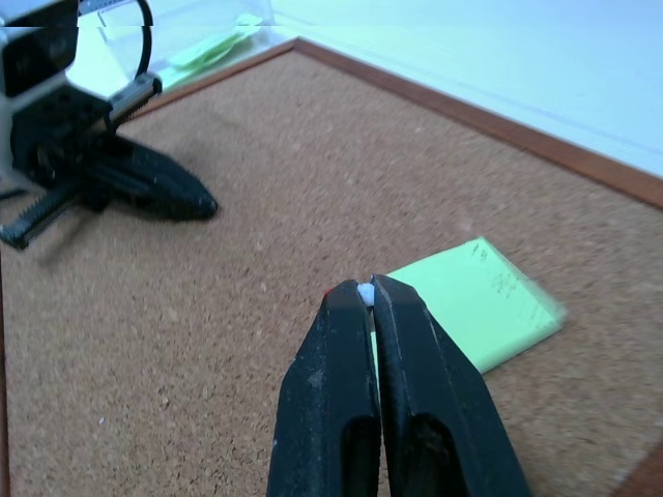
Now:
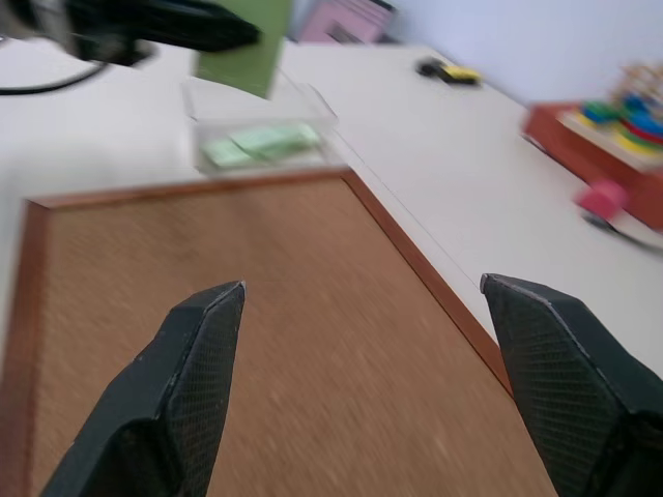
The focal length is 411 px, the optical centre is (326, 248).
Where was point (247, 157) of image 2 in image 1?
[188, 73]
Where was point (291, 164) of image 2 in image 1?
[236, 60]
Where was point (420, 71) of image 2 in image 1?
out of view
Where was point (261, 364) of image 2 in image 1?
[241, 223]
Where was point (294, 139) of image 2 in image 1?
[232, 40]
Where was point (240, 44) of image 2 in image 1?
out of view
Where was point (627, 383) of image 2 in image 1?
on the gripper
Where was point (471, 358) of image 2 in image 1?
[483, 139]
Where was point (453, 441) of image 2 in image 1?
[484, 216]
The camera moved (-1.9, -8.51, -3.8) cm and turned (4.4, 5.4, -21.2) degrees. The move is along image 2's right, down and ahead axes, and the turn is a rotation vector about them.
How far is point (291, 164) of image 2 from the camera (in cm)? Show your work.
In image 1: (236, 60)
Lens distortion: small
With the camera's turn undone = (236, 60) rotated by (-4.4, -5.4, 21.2) degrees = (267, 67)
Parallax in y = 67 - 164 = -97 px
Pixels from centre = 67 - 248 = -181 px
Depth = (focal length * move down - pixels from centre * move ahead) / parallax = (411 * (-8.51) - (-181) * (-3.8)) / (-97) = (-3497.61 - 687.8) / (-97) = -4185.41 / (-97) = 43.1 cm
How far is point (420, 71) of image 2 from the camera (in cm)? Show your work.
In image 1: out of view, so can't triangulate
Depth ~ 74.9 cm
